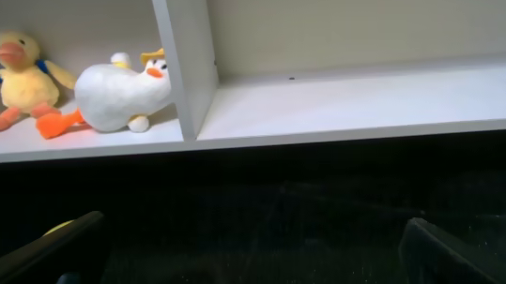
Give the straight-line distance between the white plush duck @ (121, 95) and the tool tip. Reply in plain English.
That's about 0.272 m.
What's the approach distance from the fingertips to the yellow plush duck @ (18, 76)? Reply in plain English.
Approximately 0.298 m.
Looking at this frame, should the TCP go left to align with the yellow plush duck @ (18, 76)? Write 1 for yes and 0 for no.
1
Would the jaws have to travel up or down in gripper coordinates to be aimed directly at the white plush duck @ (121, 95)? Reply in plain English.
Move the gripper down.
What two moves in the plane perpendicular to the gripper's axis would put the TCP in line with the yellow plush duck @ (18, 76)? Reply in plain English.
It's 0.312 m left and 0.056 m down.
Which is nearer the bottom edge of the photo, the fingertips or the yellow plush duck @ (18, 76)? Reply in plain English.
The fingertips are nearer the bottom of the photo than the yellow plush duck @ (18, 76).
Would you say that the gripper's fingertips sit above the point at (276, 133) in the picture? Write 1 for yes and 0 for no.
0.
